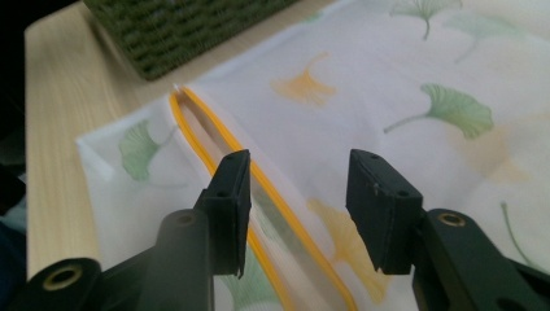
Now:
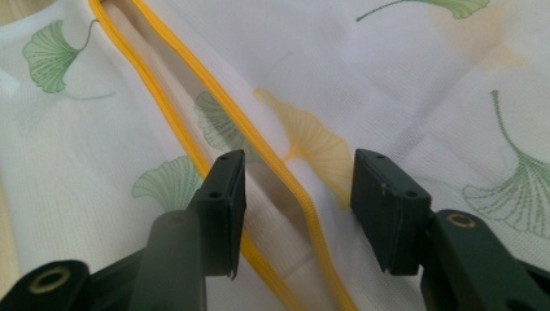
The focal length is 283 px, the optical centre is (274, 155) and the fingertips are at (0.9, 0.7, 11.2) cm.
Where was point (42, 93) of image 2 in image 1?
[131, 180]
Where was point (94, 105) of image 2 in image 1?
[171, 193]
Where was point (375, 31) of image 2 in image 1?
[400, 143]
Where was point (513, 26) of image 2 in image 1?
[515, 146]
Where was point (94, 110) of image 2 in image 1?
[170, 197]
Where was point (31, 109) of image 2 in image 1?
[122, 193]
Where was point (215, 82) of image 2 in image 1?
[267, 179]
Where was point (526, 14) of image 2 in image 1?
[526, 137]
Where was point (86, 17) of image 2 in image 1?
[169, 121]
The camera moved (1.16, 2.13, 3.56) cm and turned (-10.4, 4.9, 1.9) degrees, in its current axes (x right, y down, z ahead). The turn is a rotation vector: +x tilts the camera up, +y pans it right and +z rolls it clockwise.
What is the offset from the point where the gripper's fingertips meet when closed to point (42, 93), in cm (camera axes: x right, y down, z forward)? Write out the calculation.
In image 1: (131, 180)
Lens distortion: small
Without the rotation = (131, 180) rotated by (10.4, -4.9, -1.9) degrees = (99, 134)
Shift in x = 99 − 42 = 57 px
Pixels from centre = 99 − 274 = -175 px
Depth = (focal length × move right − pixels from centre × move ahead) ÷ shift = (283 × 1.16 − (-175) × 3.56) ÷ 57 = (328.28 − (-623)) ÷ 57 = 951.28 ÷ 57 = 16.7 cm
Right of the camera ≈ -13.9 cm
Down from the camera ≈ -3.7 cm
Offset = (right, down, depth) − fingertips = (-13.9, -3.7, 16.7) − (0.9, 0.7, 11.2) = (-14.8, -4.4, 5.5) cm
Would the fingertips close on that exact spot? no
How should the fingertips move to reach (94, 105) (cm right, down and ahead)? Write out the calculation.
In image 1: (171, 193)
Lens distortion: small
Without the rotation = (171, 193) rotated by (10.4, -4.9, -1.9) degrees = (144, 146)
Shift in x = 144 − 94 = 50 px
Pixels from centre = 144 − 274 = -130 px
Depth = (focal length × move right − pixels from centre × move ahead) ÷ shift = (283 × 1.16 − (-130) × 3.56) ÷ 50 = (328.28 − (-462.8)) ÷ 50 = 791.08 ÷ 50 = 15.8 cm
Right of the camera ≈ -10.2 cm
Down from the camera ≈ -2.8 cm
Offset = (right, down, depth) − fingertips = (-10.2, -2.8, 15.8) − (0.9, 0.7, 11.2) = (-11.1, -3.5, 4.6) cm
Would the fingertips close on that exact spot? no
